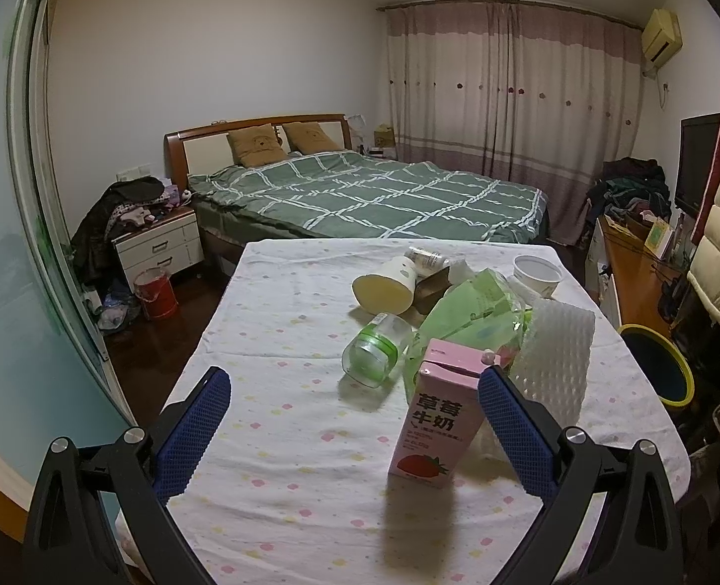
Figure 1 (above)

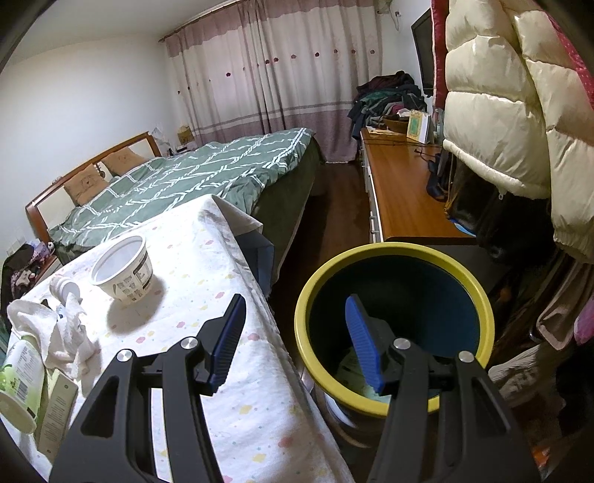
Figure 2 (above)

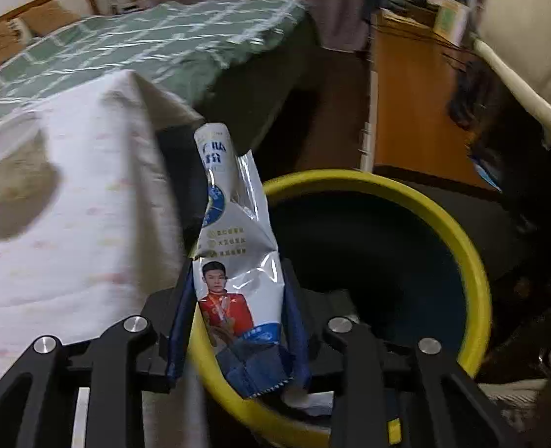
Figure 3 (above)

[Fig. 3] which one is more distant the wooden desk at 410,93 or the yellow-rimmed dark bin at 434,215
the wooden desk
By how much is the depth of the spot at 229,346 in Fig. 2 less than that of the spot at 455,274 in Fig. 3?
13.9 centimeters
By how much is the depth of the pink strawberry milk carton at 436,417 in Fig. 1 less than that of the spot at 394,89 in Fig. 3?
49.1 centimeters
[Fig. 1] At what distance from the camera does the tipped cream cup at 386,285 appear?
39.5 centimeters
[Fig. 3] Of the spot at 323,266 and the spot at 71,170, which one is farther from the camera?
the spot at 323,266
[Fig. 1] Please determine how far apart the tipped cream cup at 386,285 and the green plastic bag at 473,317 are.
14.7 centimeters
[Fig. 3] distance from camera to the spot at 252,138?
109.7 centimeters
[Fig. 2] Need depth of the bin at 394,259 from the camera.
30.2 centimeters
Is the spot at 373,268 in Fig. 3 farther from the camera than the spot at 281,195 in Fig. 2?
no
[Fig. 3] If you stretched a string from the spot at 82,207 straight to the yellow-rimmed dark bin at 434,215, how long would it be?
28.9 centimeters
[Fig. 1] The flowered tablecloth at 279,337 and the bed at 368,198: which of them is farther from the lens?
the bed
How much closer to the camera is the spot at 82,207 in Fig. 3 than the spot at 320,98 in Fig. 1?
240.1 centimeters
